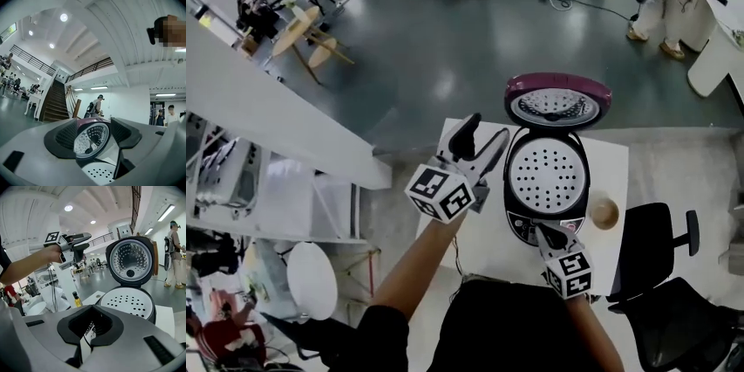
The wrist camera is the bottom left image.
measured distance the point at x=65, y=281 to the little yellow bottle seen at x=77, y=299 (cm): 84.3
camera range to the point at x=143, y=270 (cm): 22.8
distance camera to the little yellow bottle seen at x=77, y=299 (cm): 39.7
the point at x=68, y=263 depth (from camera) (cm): 18.4
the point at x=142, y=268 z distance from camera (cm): 23.0
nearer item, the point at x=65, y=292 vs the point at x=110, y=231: point at x=65, y=292
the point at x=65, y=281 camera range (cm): 109.1
